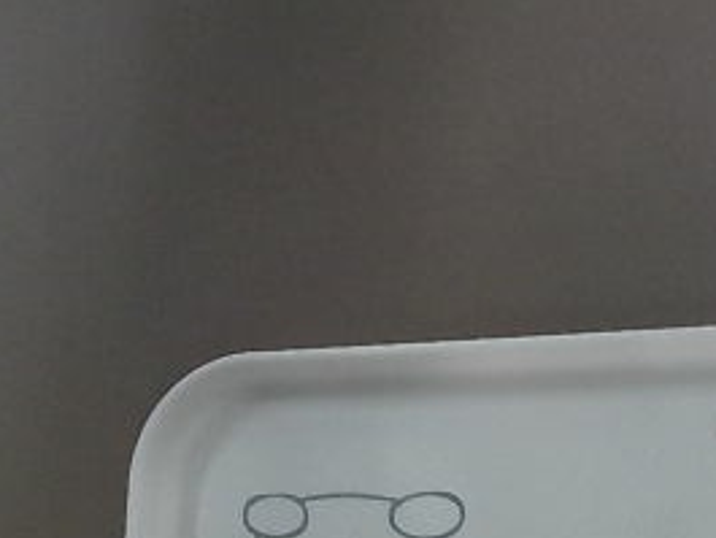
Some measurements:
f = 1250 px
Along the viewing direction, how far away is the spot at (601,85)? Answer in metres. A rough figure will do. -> 0.33
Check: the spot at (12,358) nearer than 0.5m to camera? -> yes
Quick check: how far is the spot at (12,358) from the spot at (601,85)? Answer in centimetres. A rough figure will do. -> 19
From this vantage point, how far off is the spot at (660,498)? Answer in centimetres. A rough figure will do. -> 30
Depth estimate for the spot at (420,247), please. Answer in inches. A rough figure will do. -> 13
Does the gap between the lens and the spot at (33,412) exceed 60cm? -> no
